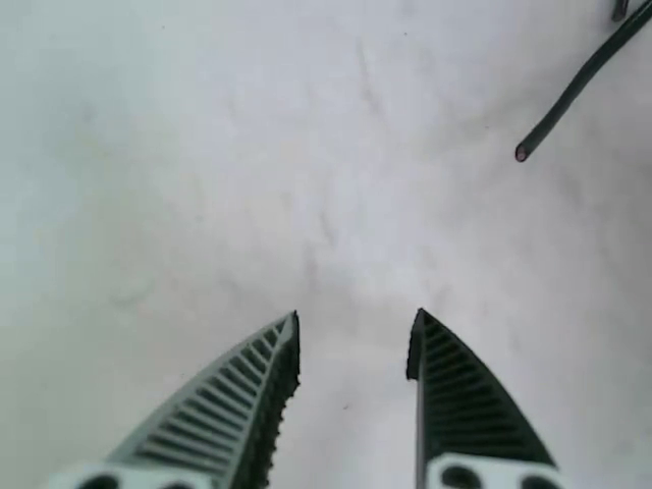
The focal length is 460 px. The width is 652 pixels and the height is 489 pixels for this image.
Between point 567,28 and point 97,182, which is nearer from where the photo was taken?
point 567,28

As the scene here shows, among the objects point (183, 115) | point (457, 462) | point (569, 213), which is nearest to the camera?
point (457, 462)

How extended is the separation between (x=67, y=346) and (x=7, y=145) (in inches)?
3.31

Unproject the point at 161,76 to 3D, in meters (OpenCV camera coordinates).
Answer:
(-0.061, -0.062, 0.170)

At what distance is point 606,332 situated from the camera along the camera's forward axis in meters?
0.142

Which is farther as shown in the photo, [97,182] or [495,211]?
[97,182]

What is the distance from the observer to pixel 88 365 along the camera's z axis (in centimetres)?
17.6

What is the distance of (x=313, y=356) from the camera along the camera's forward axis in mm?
158

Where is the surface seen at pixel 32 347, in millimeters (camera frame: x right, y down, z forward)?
(-116, 40, 181)

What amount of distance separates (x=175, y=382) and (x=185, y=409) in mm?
85

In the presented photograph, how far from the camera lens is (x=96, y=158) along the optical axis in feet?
0.576

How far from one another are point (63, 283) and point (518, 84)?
0.585 ft

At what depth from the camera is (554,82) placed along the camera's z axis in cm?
14.6

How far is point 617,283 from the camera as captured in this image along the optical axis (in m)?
0.142

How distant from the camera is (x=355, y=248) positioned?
0.156 metres

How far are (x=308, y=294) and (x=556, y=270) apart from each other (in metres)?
0.080

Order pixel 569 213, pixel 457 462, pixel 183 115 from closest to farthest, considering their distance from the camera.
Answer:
pixel 457 462 < pixel 569 213 < pixel 183 115

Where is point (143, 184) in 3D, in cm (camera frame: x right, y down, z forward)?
(-6.9, -2.3, 17.2)

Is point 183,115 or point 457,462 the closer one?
point 457,462

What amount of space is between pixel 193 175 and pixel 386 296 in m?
0.082

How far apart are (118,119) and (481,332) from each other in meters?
0.151

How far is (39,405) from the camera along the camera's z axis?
0.593 ft

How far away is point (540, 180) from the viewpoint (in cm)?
14.5
